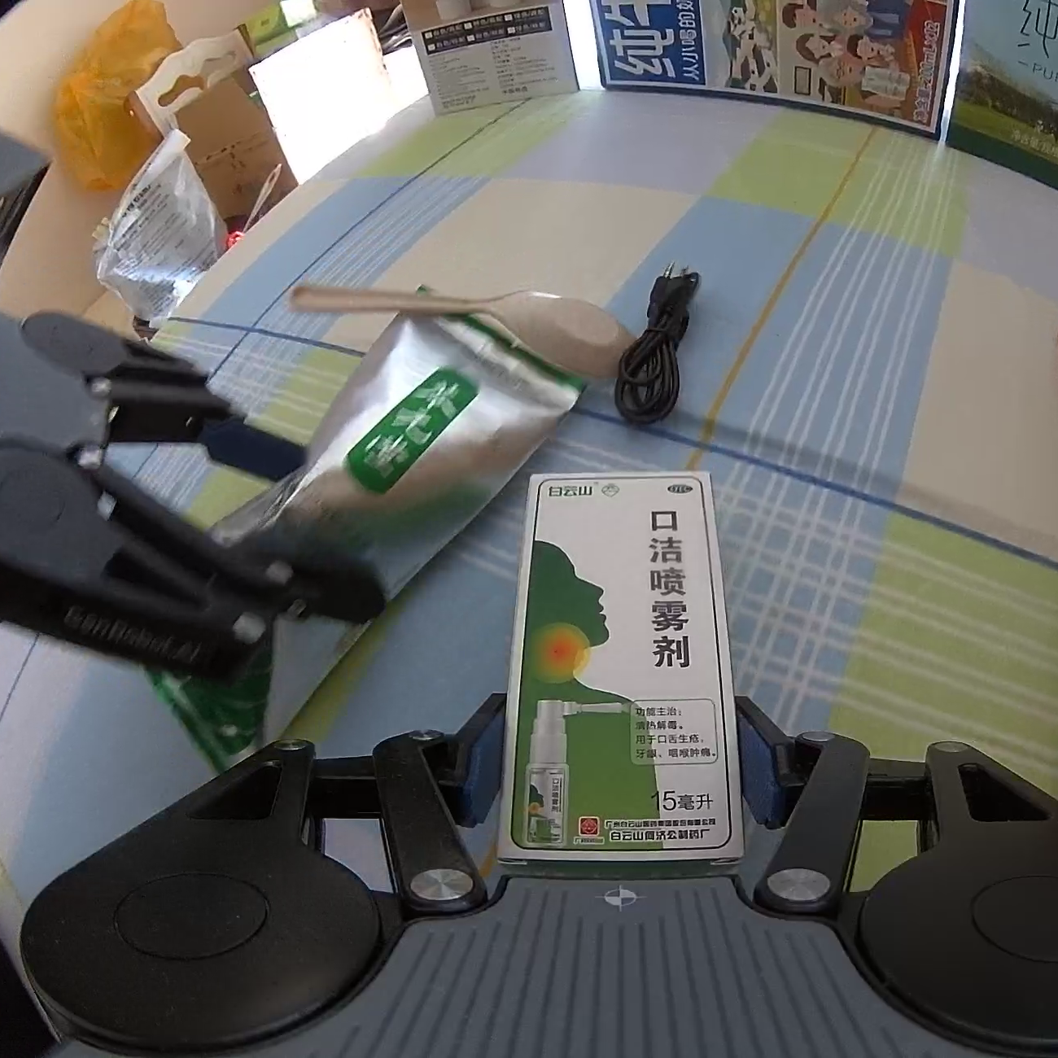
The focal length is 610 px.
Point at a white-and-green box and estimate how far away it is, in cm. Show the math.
Pixel: (622, 740)
Opposite edges: (510, 666), (729, 666)
Apparent size = 729 - 510 = 219 px
True size ≈ 4.8 cm
Depth = focal length · true size / apparent size = 610 · 4.8 / 219 = 13.4 cm
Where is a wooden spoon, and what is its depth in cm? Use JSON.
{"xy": [578, 336], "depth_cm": 22.1}
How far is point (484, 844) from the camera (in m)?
0.15
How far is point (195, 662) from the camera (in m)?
0.11
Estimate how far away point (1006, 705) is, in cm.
16.5
